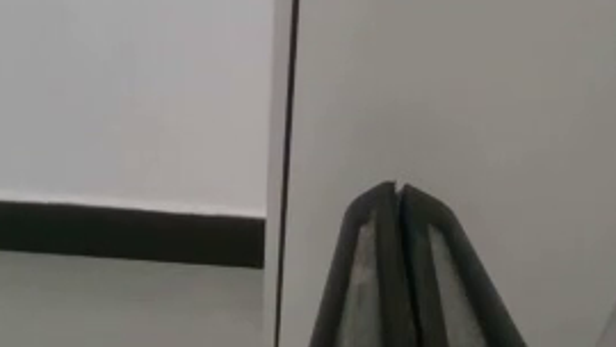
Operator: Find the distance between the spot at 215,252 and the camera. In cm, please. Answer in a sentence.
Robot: The spot at 215,252 appears at a camera distance of 84.5 centimeters.
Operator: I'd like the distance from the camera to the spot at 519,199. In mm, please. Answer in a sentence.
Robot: The camera is separated from the spot at 519,199 by 463 millimeters.
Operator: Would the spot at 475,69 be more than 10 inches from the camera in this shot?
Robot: Yes
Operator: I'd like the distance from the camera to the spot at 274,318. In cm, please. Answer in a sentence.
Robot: In camera coordinates, the spot at 274,318 has a depth of 51.4 centimeters.
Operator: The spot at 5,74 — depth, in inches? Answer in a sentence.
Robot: The spot at 5,74 sits 29.1 inches from the camera.
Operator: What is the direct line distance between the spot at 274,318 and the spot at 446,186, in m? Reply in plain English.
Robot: Straight-line distance, the spot at 274,318 to the spot at 446,186: 0.153 meters.
